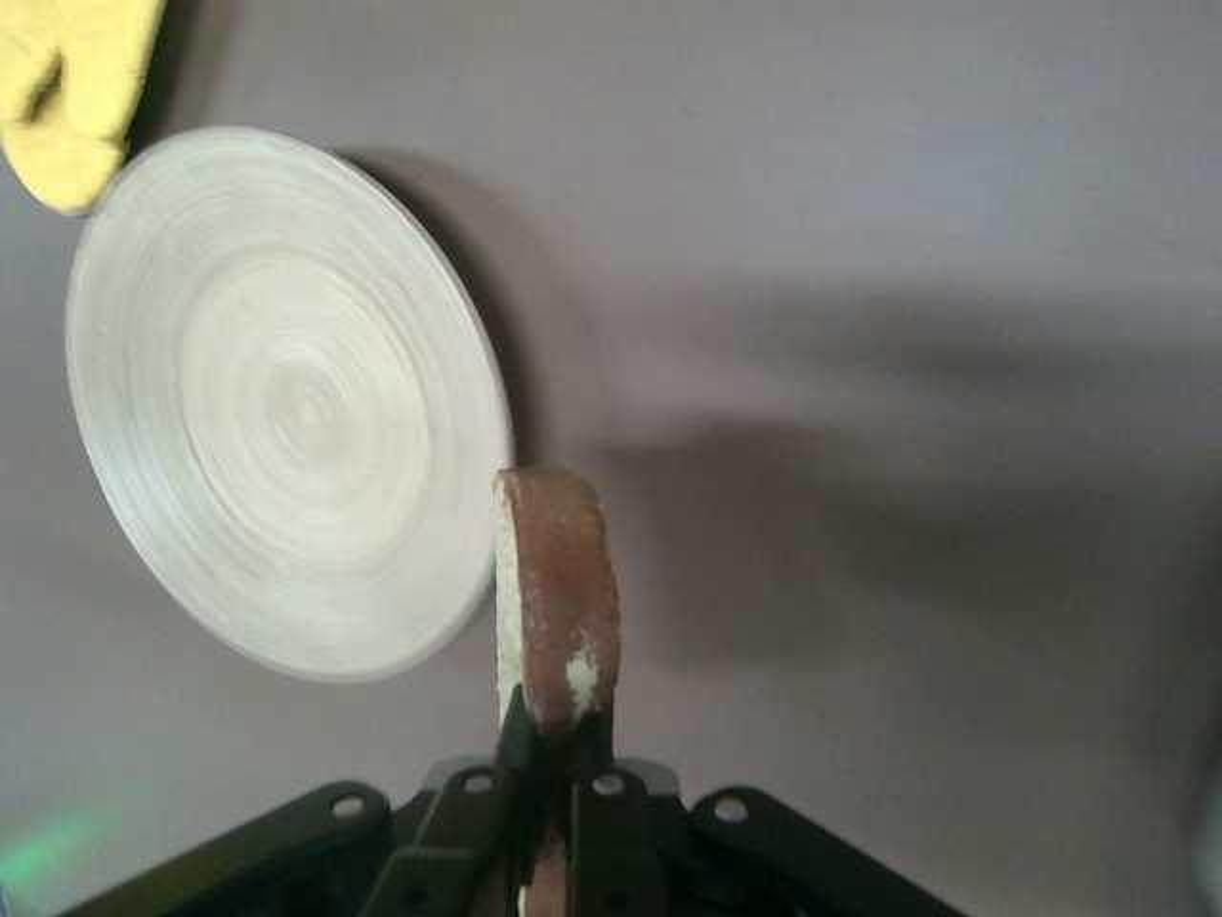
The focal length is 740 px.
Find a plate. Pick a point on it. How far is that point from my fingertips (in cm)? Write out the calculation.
Where the fingertips would meet: pixel (567, 730), depth ≈ 16.4 cm
Plate: pixel (287, 381), depth ≈ 42.6 cm
Ahead = object depth − fingertip depth = 42.6 − 16.4 = 26.2 cm
Right of the fingertips ≈ -17.9 cm
Down from the fingertips ≈ -10.6 cm
Straight-line distance = √(ahead² + right² + down²) = √(26.2² + (-17.9)² + (-10.6)²) = 33.5 cm
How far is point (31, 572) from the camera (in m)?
0.592
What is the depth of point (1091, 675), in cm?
31.0
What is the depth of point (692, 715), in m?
0.390
